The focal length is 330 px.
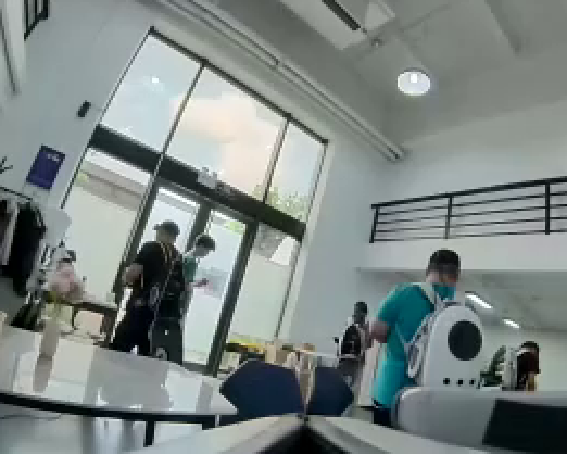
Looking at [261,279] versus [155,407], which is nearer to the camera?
[155,407]

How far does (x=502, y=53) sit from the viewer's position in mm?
4671

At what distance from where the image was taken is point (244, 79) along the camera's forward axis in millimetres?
5149

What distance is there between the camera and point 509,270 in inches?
152.98

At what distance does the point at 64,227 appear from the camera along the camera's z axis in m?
3.259

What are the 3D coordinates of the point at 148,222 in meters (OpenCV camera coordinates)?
(-1.817, -0.073, 4.296)

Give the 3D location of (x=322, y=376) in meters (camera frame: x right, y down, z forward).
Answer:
(0.294, 1.147, 2.344)

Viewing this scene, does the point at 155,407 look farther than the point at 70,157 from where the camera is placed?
No

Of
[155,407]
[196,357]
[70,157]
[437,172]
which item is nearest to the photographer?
[155,407]

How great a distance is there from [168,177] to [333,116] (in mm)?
3109

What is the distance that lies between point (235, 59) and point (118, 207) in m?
2.829

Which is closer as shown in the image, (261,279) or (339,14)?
(339,14)

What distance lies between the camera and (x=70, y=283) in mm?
982

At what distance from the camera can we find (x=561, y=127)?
12.939 feet

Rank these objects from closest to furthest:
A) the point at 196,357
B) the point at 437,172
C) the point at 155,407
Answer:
the point at 155,407, the point at 196,357, the point at 437,172

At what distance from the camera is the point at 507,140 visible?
4.605 metres

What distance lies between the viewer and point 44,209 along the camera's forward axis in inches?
124.21

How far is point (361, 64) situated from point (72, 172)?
204.61 inches

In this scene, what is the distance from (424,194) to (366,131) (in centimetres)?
158.7

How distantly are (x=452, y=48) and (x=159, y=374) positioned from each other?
6338 millimetres

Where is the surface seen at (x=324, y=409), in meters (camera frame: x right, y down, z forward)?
(0.306, 1.383, 2.256)

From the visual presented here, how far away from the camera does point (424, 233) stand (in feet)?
17.188

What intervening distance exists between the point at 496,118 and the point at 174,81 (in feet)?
17.142
